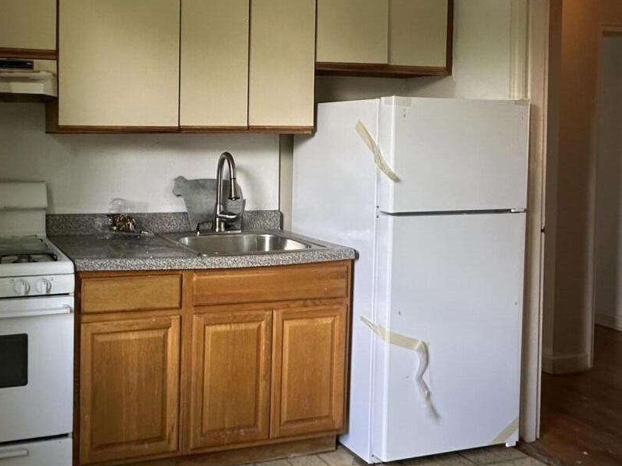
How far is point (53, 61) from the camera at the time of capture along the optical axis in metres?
2.29

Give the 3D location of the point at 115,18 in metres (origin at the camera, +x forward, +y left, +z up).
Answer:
(2.43, 0.82, 0.91)

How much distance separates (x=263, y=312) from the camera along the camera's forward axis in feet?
8.90

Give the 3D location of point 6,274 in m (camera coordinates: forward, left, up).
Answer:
(2.01, 1.07, -0.16)

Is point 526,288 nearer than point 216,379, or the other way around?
point 216,379

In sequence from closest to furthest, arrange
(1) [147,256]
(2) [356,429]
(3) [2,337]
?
(3) [2,337], (1) [147,256], (2) [356,429]

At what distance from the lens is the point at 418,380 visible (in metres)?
2.95

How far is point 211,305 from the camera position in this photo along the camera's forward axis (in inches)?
101

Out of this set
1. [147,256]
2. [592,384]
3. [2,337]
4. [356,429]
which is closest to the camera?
[2,337]

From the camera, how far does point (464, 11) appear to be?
3416 millimetres

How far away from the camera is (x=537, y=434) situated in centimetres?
344

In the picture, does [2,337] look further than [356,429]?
No

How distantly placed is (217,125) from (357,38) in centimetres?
87

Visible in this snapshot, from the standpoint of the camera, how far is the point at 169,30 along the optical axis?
258 centimetres

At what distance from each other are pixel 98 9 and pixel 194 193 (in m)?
1.06

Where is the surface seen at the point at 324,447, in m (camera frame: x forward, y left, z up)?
(3.05, 0.00, -0.94)

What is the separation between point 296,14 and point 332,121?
53 centimetres

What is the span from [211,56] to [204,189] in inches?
28.1

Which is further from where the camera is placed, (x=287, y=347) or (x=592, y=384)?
(x=592, y=384)

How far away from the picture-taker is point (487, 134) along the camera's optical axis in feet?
9.69

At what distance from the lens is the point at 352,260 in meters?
2.92

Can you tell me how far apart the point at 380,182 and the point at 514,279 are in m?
0.82

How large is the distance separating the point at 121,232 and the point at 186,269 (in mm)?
578
